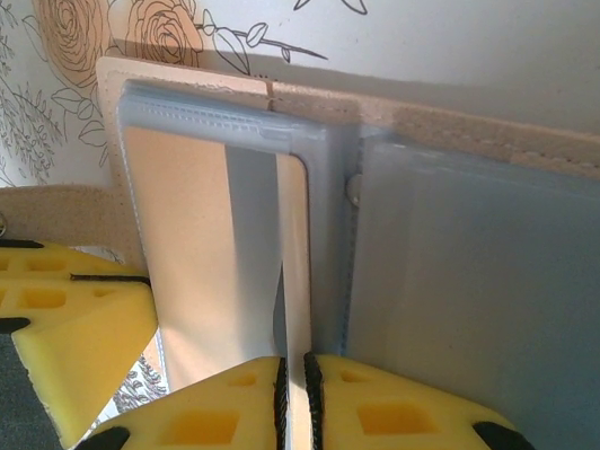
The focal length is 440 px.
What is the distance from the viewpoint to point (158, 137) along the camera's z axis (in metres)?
0.096

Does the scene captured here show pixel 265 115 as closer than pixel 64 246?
Yes

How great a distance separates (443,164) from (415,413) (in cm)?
4.0

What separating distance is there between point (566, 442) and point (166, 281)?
3.65 inches

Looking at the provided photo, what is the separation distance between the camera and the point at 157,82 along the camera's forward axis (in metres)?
0.100

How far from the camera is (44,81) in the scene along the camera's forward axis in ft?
0.460

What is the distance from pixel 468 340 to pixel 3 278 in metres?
0.108

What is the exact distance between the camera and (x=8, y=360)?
93mm

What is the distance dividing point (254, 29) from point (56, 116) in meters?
0.094

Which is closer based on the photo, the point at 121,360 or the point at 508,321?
the point at 508,321

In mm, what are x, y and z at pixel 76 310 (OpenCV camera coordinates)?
(-54, 21, 105)

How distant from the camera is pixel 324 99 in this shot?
7.8cm

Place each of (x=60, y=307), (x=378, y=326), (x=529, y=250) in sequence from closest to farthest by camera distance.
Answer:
1. (x=529, y=250)
2. (x=378, y=326)
3. (x=60, y=307)

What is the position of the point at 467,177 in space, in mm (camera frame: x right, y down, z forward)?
(24, -7, 62)

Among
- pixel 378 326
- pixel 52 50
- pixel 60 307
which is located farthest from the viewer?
pixel 52 50

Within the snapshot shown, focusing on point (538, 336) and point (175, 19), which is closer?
point (538, 336)

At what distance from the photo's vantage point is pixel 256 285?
95 millimetres

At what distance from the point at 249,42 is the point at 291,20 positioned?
11 millimetres

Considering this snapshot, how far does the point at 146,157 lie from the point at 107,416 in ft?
0.542

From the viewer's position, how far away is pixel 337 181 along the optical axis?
75 millimetres

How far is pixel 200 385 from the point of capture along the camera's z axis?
0.254ft

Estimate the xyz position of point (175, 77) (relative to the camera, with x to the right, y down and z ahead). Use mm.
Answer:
(-28, -33, 96)

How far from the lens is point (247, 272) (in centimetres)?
9.5
